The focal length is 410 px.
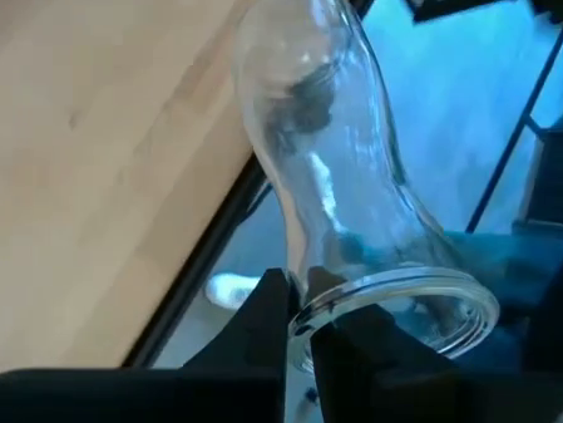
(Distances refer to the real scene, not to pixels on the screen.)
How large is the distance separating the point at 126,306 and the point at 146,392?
336 mm

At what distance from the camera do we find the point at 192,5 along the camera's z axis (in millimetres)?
337

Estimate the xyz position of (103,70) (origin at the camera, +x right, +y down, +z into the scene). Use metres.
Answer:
(-0.137, -0.108, 0.303)

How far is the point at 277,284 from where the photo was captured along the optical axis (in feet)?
0.307

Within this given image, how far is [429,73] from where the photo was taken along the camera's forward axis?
173.5 cm

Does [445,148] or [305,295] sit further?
[445,148]

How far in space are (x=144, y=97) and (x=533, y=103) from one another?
8.093 ft

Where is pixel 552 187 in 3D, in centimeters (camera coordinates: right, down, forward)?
(144.8, -12.8, 225.0)

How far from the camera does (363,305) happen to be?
8.2cm

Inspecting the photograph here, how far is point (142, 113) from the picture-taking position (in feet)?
1.068

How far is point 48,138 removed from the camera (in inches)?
11.33

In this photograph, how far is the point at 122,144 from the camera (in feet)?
1.048

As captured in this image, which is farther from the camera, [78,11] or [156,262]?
[156,262]

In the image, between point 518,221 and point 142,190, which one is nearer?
point 142,190

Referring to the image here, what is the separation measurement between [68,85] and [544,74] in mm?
2614

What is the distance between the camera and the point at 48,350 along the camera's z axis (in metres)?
0.308

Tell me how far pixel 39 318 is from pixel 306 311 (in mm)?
292

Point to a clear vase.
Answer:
(335, 173)
